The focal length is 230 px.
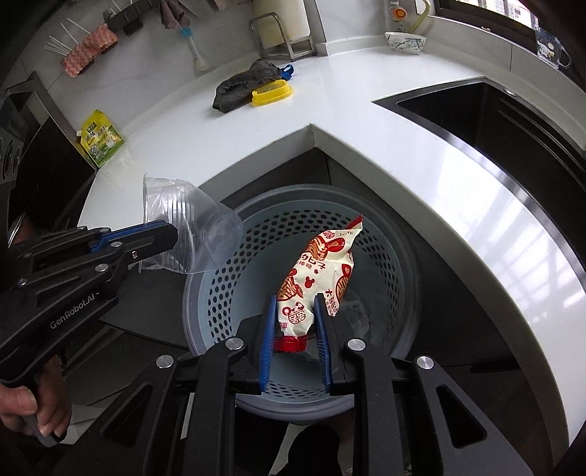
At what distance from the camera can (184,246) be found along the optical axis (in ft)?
0.511

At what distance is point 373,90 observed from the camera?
0.858 ft

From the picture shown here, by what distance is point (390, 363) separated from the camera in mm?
66

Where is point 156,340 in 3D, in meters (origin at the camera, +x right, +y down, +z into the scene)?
(-0.328, 0.216, 0.432)

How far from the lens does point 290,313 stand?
110 millimetres

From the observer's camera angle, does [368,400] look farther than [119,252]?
No

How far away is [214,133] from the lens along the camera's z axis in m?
0.295

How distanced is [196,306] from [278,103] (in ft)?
1.027

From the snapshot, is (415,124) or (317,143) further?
(317,143)

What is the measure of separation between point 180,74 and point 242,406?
2.736 feet

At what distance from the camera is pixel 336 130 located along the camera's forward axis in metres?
0.220

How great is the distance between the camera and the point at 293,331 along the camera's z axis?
4.07 inches

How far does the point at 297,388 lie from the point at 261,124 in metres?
0.346

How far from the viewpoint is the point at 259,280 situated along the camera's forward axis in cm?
38.0

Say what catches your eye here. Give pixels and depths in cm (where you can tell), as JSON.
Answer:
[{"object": "red-and-white snack wrapper", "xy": [322, 271], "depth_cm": 14.1}, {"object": "yellow lid", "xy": [273, 92], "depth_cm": 29.2}, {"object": "clear plastic cup", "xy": [190, 231]}, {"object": "green pouch", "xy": [101, 137]}, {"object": "round perforated grey-blue trash bin", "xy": [227, 293], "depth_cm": 32.0}, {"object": "grey rag", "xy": [242, 84], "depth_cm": 32.2}]

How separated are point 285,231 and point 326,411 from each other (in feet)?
0.823

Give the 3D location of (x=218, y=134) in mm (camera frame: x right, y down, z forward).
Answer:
(-113, -171, 289)

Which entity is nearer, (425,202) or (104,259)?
(104,259)
